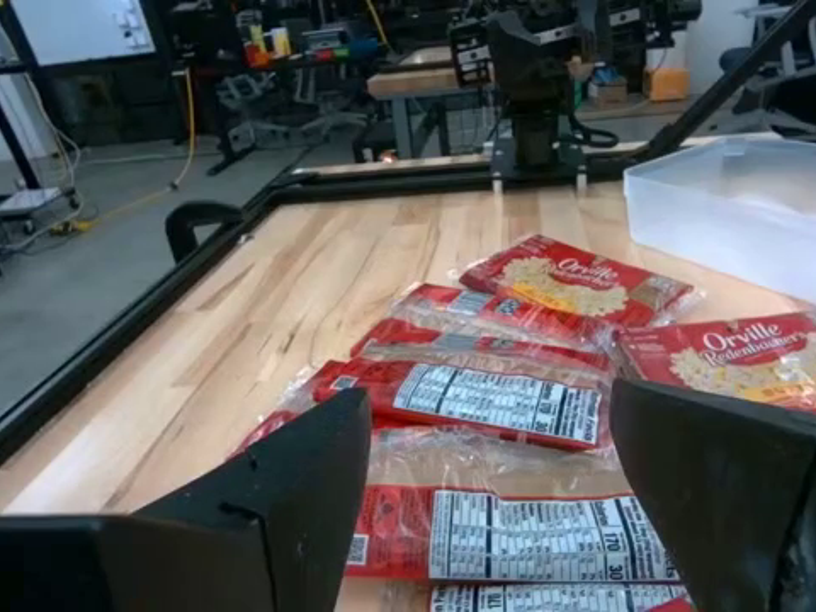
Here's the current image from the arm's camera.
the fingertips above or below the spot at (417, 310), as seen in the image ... below
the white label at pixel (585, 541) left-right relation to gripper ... right
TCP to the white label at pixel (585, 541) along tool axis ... 9.5 centimetres
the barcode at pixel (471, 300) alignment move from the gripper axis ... right by 1.7 centimetres; down by 8.8 centimetres
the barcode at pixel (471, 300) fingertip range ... 34.0 centimetres
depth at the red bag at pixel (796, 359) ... 34.5 centimetres
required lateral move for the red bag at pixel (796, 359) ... right
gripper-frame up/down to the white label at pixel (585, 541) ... down by 12.0 centimetres
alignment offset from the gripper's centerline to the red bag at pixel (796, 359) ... right by 21.6 centimetres; down by 9.0 centimetres
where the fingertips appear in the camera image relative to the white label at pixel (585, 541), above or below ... above
